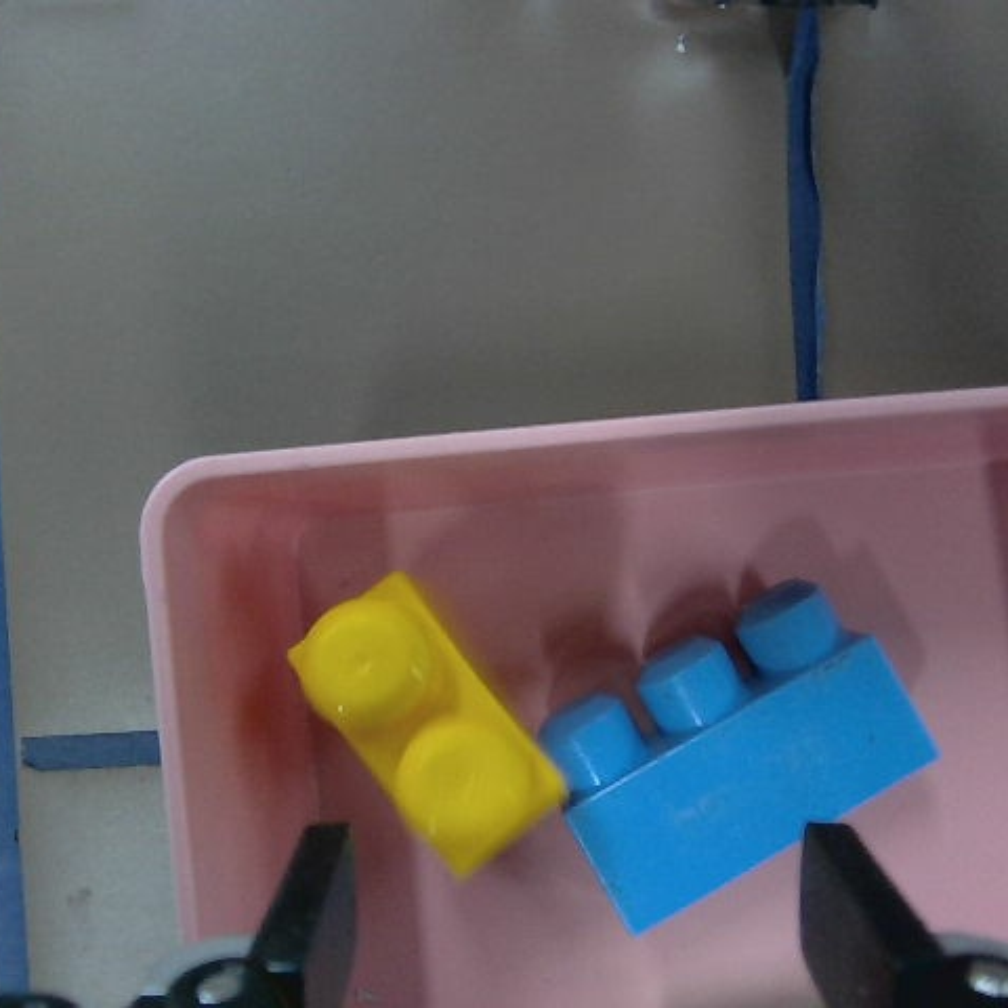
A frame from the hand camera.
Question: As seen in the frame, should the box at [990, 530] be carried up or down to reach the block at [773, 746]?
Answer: Down.

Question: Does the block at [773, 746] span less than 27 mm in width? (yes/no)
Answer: No.

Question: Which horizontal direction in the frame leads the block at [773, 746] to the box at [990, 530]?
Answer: Right.

